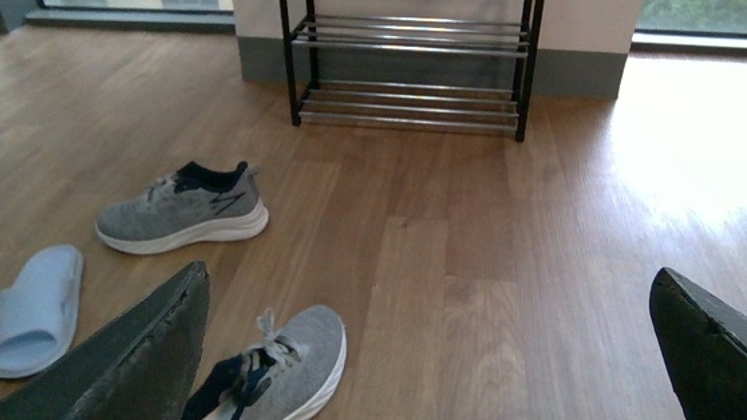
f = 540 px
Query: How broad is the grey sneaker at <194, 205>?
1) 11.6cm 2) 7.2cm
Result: 1) 11.6cm
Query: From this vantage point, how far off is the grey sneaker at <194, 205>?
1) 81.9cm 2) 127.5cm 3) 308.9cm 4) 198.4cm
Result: 1) 81.9cm
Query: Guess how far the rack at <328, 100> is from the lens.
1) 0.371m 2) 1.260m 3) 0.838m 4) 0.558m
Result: 2) 1.260m
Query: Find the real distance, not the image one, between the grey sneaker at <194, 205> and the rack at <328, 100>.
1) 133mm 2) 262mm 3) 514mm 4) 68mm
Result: 3) 514mm
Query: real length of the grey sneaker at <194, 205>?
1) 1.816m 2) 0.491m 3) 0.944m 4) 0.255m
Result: 4) 0.255m
